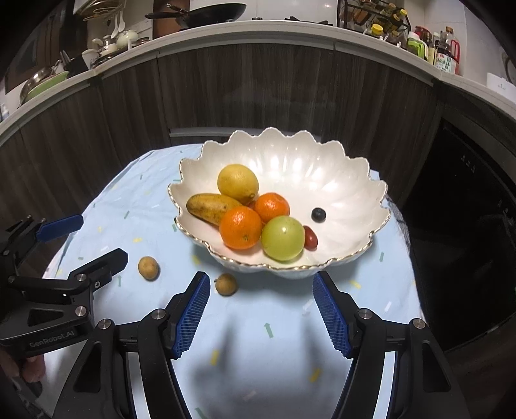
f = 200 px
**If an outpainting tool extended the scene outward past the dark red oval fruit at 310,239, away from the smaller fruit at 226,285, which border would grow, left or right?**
right

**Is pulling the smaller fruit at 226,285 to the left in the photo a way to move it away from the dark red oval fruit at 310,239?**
yes

